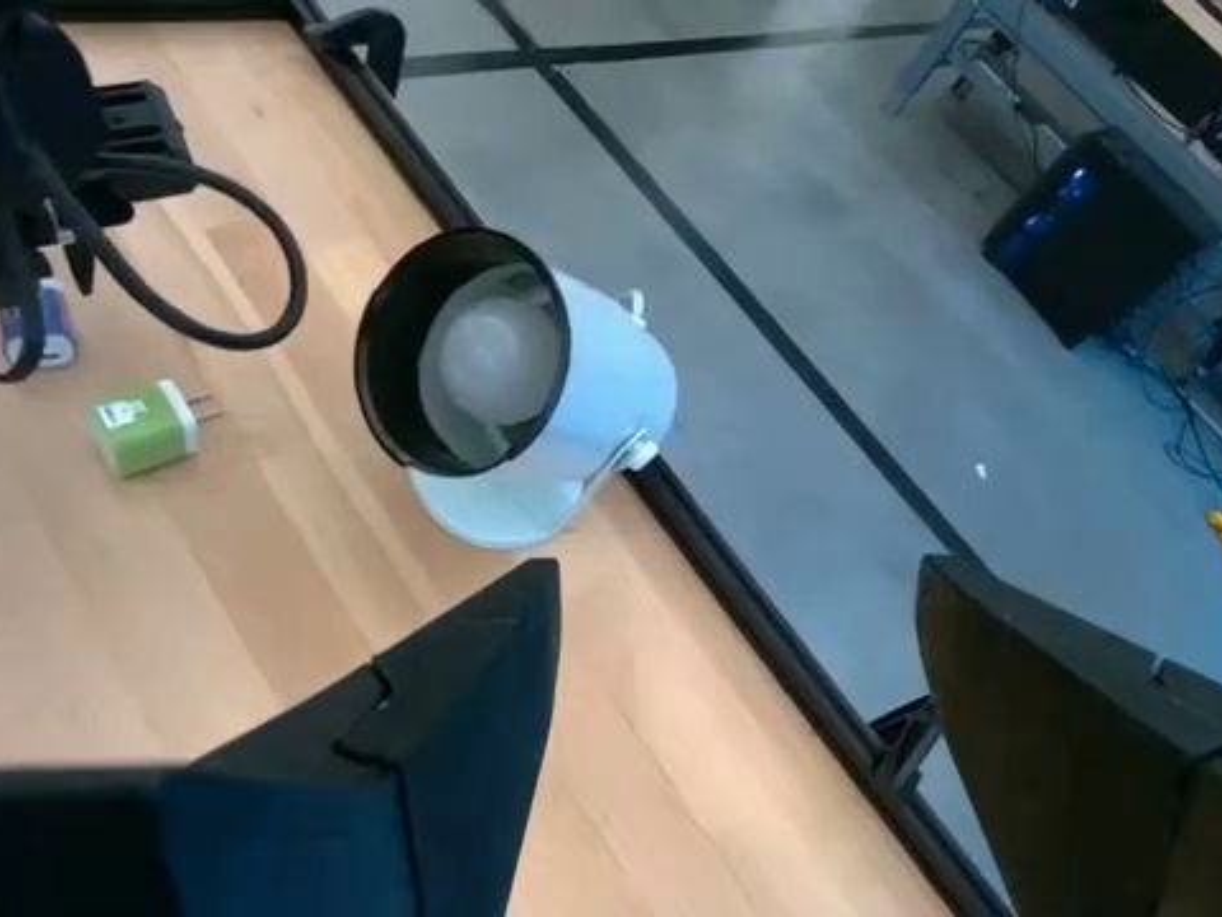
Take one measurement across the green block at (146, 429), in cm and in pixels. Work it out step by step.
Actual span ~ 3.7 cm
Opposite edges: (133, 394), (160, 465)
Apparent span = sqrt((160 - 133)**2 + (465 - 394)**2) = 76 px
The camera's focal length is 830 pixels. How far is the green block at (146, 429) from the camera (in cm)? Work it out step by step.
Distance = focal length * actual span / apparent span = 830 * 3.7 / 76 = 40.4 cm
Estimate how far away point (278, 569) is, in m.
0.42
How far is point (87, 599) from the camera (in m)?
0.37
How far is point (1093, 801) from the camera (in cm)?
7.0
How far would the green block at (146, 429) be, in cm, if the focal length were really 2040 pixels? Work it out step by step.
Distance = focal length * actual span / apparent span = 2040 * 3.7 / 76 = 99.3 cm
